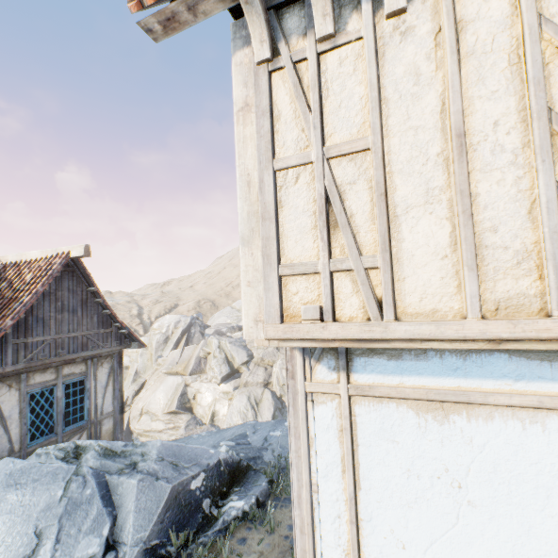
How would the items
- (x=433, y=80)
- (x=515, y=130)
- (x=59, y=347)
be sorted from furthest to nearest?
(x=59, y=347) > (x=433, y=80) > (x=515, y=130)

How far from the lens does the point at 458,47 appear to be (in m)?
2.10

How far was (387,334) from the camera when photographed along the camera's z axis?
2.14 m

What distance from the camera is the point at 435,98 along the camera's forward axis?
214 cm

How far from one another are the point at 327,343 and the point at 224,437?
8148mm

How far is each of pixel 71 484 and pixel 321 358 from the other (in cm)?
543

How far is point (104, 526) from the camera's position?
4.82 meters

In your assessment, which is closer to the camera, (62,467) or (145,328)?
(62,467)

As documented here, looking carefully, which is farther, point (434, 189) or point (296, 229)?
point (296, 229)

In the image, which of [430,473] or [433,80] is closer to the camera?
[433,80]

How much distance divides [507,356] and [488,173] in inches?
56.5

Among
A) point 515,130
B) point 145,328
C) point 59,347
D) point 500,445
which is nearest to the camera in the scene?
point 515,130

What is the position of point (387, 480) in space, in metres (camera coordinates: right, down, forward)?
(0.98, 1.81, 2.67)

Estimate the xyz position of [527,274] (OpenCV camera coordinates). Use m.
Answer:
(1.56, -0.02, 1.88)

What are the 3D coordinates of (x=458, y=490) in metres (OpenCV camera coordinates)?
(1.49, 1.75, 2.45)

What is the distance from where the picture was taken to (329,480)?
9.43ft

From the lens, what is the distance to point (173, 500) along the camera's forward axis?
545 centimetres

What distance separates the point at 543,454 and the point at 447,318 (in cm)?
139

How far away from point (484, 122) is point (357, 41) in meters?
1.18

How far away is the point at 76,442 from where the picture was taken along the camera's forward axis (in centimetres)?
656

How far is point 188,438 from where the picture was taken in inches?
384

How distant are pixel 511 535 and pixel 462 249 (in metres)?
2.29

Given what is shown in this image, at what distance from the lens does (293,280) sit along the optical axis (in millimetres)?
2499
